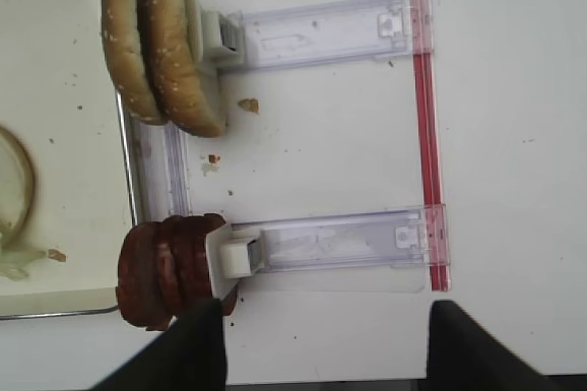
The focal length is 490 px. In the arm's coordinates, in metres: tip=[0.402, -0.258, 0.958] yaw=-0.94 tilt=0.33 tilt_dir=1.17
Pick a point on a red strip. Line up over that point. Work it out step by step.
Red strip: pixel (422, 67)
Spot straight below the gripper: (378, 224)
Error right in the image: about 0.025 m
Error up in the image: about 0.097 m
Image right, in the arm's axes = (cos(yaw), sin(yaw)) = (cos(-0.94), sin(-0.94)) = (0.590, -0.808)
Image up, in the arm's axes = (-sin(yaw), cos(yaw)) = (0.808, 0.590)
Move = error right * image right + error up * image up = 0.025 * (0.590, -0.808) + 0.097 * (0.808, 0.590) = (0.093, 0.037) m
New position = tip + move = (0.402, -0.258) + (0.093, 0.037) = (0.495, -0.221) m
Length of the move = sqrt(0.093^2 + 0.037^2) = 0.100 m
Lined up before moving (within 0.02 m)? 0.100 >= 0.02, so no
